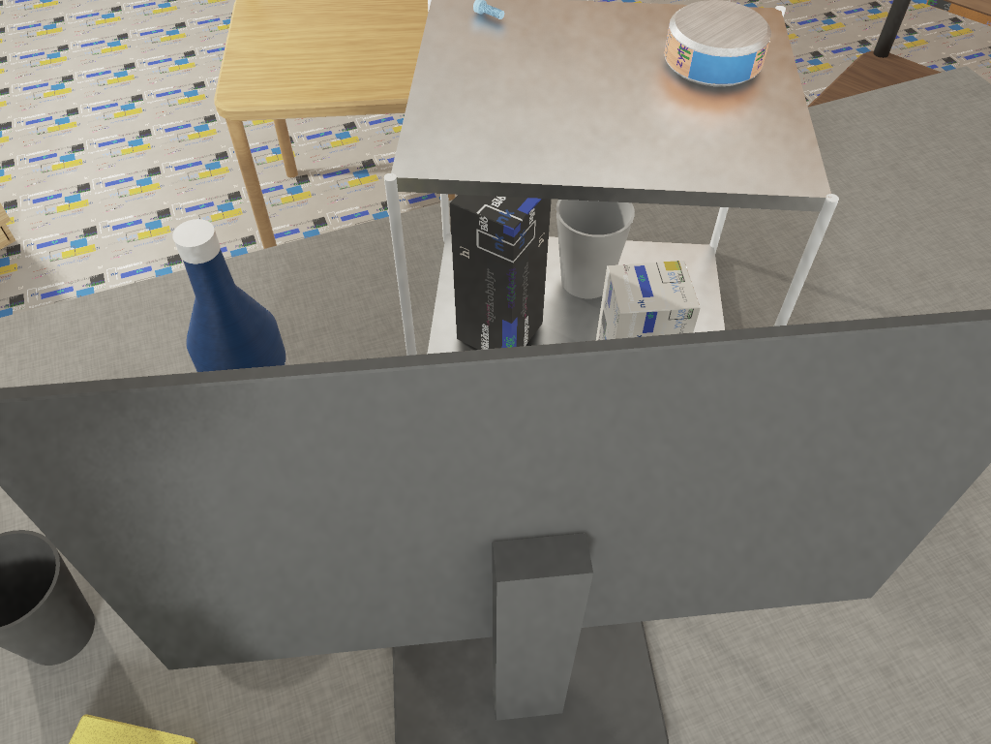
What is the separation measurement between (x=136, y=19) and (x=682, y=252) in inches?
86.68

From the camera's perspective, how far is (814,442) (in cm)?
43.4

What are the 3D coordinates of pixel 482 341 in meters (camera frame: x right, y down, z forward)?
(-0.014, -0.033, 0.900)

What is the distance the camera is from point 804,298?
0.983 m

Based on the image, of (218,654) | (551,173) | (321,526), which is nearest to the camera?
(321,526)

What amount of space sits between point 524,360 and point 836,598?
39.4 centimetres

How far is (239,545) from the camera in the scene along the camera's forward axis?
17.98 inches

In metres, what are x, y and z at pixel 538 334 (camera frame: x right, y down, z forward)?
(0.048, -0.042, 0.930)

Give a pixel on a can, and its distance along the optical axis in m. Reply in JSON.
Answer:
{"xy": [717, 43], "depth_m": 0.680}

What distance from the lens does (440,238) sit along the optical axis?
3.430 ft

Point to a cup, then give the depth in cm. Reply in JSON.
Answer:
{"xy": [57, 611], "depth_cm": 66.1}

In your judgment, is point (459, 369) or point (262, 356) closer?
point (459, 369)

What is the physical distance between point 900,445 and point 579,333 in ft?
1.664

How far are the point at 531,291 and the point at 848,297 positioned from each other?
40.0cm

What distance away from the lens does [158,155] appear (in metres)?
2.114

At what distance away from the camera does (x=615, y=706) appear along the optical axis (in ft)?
2.249

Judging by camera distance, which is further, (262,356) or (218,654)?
(262,356)

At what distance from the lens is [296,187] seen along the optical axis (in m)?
2.038

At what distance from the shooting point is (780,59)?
0.728 meters
